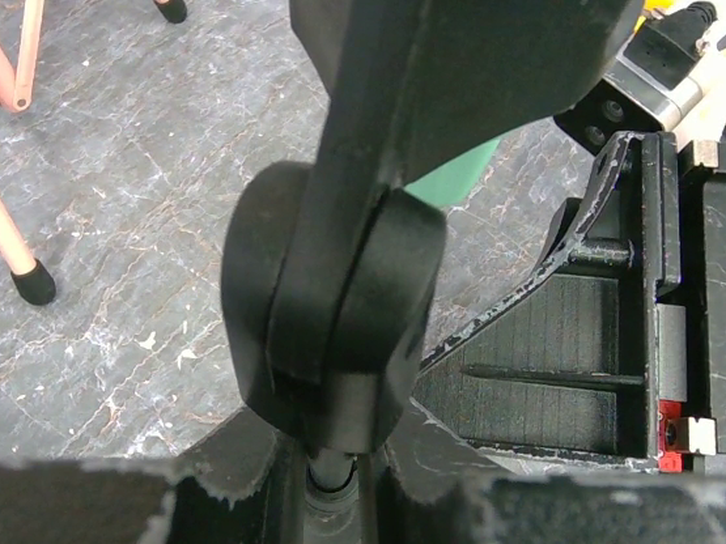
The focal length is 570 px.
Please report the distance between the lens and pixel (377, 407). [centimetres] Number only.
7.4

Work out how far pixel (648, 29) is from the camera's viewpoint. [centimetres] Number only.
20.4

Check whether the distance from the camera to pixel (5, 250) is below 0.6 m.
yes

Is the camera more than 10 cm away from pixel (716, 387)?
yes

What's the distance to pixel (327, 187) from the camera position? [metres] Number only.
0.062

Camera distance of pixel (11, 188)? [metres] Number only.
0.368

